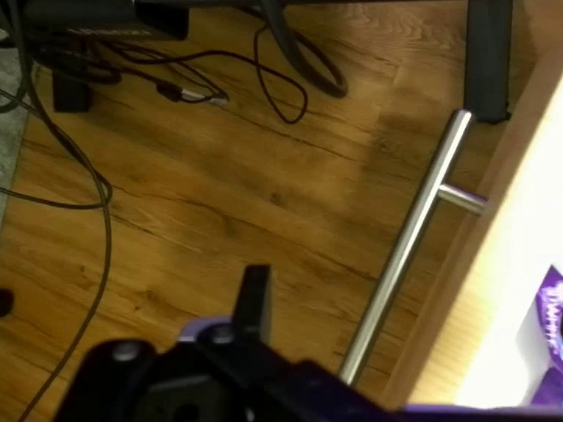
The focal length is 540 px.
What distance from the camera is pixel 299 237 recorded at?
3.476 ft

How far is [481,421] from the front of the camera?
0.298 ft

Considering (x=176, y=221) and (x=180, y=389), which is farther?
(x=176, y=221)

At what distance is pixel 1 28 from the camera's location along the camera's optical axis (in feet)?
1.129

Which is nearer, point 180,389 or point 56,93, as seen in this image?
point 180,389

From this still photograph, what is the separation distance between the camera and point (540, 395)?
29.9cm

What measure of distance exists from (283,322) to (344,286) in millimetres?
147

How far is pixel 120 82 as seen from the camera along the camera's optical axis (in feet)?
3.681

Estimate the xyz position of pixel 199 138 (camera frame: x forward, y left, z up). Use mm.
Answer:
(1093, 161, 144)

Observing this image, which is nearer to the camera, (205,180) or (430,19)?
(430,19)

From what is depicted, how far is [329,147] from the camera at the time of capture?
3.365 ft

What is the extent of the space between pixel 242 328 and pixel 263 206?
951 millimetres

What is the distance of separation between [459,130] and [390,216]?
0.765 metres

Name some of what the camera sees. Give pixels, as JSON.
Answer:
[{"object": "straight metal handle", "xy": [404, 254]}]

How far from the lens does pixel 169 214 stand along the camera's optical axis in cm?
112.8

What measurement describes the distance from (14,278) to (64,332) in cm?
16.5

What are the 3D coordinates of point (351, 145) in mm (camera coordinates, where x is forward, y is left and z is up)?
(1014, -132, 123)

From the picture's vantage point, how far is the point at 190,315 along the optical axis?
44.90 inches
